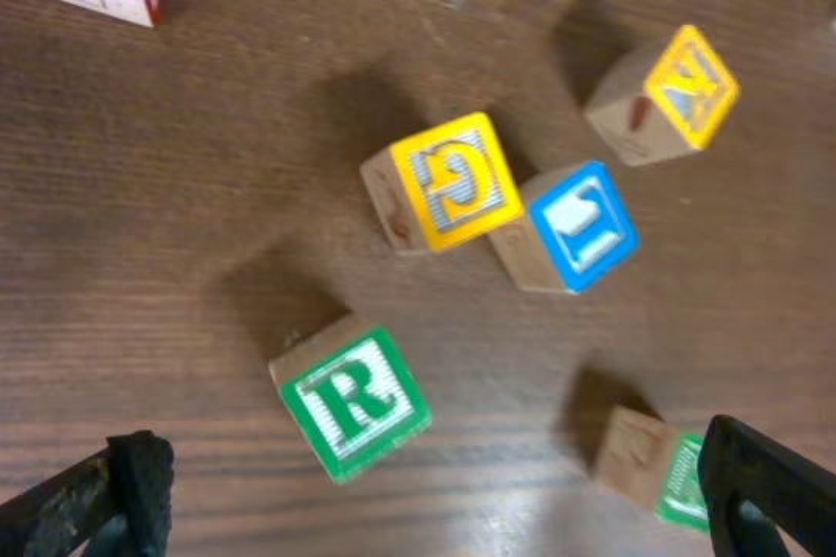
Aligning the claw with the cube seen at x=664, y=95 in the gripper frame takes 80 millimeters to the right and 55 millimeters up.
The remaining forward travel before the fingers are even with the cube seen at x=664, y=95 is 100 millimeters.
